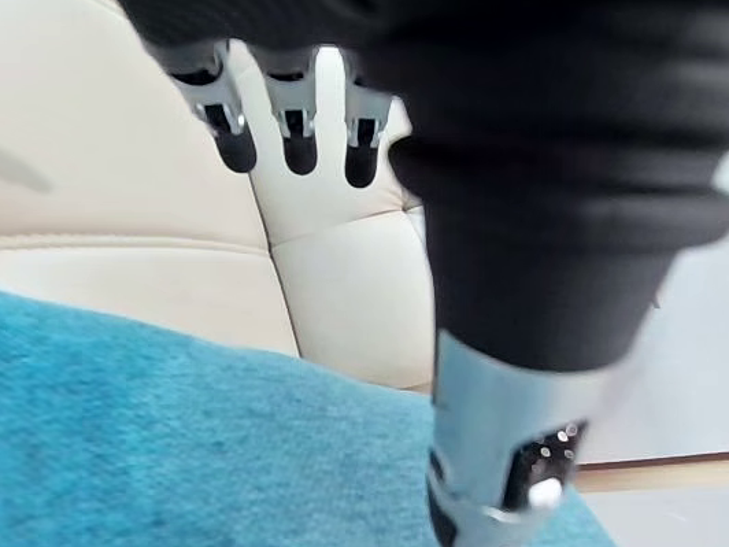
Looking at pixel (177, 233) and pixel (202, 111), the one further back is pixel (177, 233).
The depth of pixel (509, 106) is 0.046 m.
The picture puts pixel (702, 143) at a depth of 0.046 m.
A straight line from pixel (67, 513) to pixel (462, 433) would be 0.098 m long.
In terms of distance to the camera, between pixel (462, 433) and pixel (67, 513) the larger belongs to pixel (67, 513).
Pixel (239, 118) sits 0.151 m from the camera.
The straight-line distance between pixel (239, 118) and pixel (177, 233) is 0.205 m.
